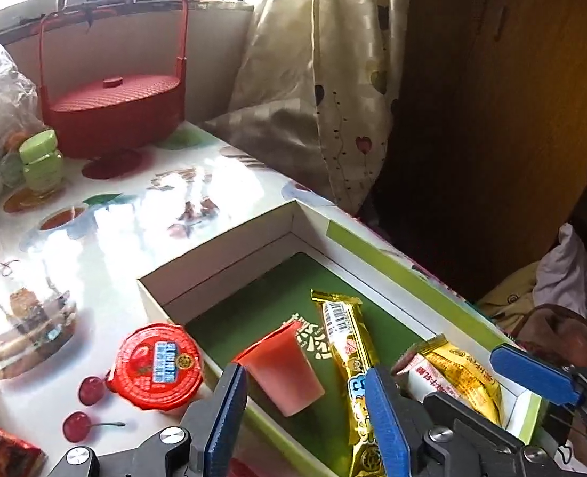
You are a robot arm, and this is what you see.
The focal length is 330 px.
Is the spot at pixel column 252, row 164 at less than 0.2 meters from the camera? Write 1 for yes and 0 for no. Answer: 0
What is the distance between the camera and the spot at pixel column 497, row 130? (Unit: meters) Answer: 0.716
